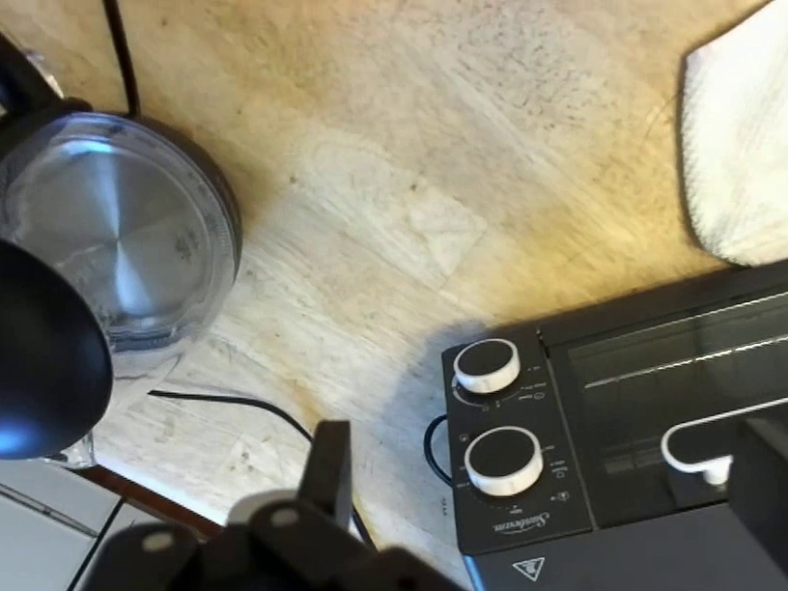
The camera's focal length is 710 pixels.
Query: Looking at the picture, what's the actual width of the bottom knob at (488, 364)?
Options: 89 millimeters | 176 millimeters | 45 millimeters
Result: 45 millimeters
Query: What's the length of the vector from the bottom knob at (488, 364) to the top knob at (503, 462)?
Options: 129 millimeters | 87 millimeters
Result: 87 millimeters
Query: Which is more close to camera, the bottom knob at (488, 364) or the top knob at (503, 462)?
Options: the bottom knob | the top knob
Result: the top knob
